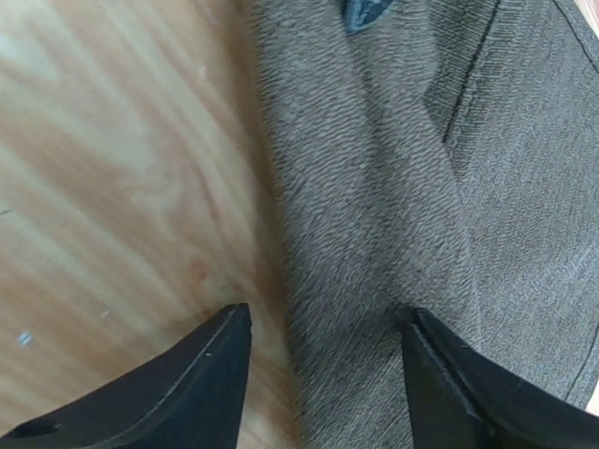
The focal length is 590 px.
* **sideways alignment to the cloth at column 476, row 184:** Right: 5.0 centimetres
* **fingertip plane to the cloth:** 5.9 centimetres
